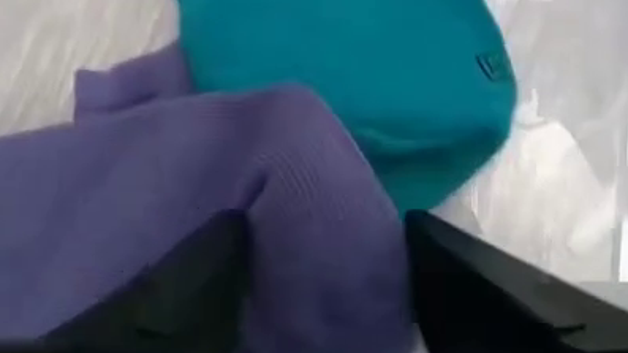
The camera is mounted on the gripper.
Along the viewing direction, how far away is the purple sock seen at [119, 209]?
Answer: about 0.124 m
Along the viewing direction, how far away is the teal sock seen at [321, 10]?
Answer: about 0.133 m
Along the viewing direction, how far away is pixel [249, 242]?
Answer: about 0.102 m
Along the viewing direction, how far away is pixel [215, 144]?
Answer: about 0.118 m
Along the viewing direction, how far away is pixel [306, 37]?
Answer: about 0.132 m
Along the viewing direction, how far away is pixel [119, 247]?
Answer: about 0.122 m
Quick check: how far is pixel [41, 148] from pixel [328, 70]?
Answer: about 0.078 m
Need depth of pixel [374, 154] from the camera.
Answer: about 0.123 m
